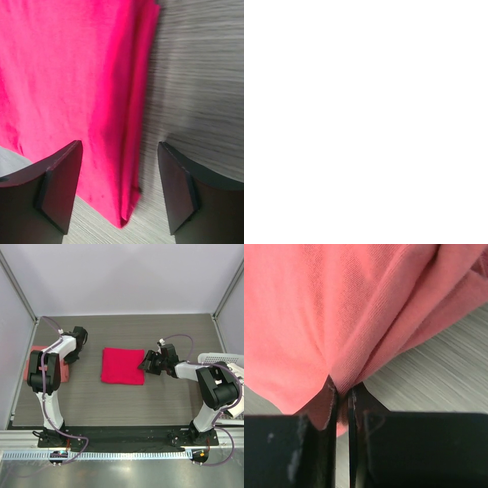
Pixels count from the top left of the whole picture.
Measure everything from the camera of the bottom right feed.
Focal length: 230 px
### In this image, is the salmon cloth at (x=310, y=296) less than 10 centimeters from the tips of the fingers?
Yes.

